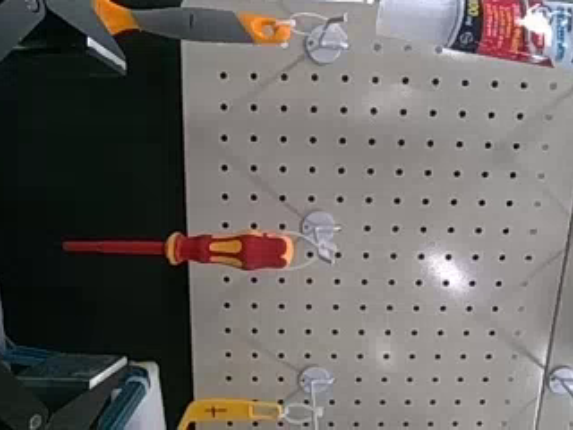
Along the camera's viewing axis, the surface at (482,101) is 36.5cm out.
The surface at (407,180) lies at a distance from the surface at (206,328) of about 26.3cm.
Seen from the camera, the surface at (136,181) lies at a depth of 40.9cm.
